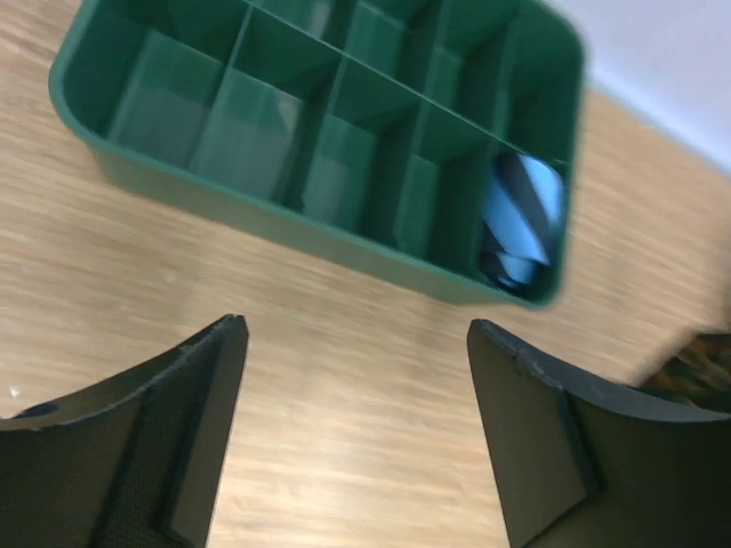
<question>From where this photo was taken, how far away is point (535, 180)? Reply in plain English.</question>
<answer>288 mm or so.</answer>
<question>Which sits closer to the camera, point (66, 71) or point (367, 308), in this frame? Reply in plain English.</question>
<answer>Point (66, 71) is in front.</answer>
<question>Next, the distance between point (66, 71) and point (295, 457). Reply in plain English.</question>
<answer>~242 mm</answer>
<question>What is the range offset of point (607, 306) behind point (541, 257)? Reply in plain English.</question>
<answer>Roughly 150 mm farther from the camera.</answer>
